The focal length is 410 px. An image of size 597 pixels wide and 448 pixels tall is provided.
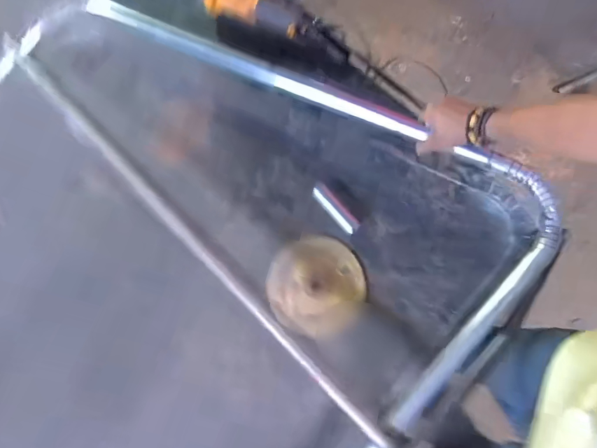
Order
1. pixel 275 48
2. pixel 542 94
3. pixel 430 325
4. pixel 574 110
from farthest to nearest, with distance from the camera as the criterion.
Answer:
1. pixel 542 94
2. pixel 275 48
3. pixel 430 325
4. pixel 574 110

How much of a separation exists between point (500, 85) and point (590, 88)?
0.328m

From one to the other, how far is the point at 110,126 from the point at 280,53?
0.395 metres

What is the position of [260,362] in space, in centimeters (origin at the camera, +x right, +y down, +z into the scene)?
(-6.5, 24.6, 74.8)

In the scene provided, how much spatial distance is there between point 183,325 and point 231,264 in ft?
0.448

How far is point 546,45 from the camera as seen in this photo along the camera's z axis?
1465 mm

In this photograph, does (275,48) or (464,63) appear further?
(464,63)

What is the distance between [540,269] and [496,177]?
232 mm

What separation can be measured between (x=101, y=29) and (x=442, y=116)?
727mm

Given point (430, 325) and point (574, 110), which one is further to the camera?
point (430, 325)

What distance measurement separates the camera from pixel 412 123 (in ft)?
2.237

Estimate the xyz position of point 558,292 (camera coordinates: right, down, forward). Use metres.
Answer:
(0.847, 0.225, 1.273)

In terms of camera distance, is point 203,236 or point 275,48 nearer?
point 203,236

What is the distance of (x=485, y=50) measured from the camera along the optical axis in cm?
147.6

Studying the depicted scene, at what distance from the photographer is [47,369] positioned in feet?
2.459

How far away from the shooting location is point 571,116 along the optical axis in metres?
0.474

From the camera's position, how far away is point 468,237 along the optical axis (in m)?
0.762

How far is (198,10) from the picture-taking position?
0.872 meters

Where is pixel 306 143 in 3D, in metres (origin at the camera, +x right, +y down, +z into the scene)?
(0.017, -0.161, 0.808)

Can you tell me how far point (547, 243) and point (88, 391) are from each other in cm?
80.7

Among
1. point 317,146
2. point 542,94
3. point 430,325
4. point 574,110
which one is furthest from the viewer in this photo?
point 542,94

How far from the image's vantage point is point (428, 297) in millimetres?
746

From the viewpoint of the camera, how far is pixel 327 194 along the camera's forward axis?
790 millimetres
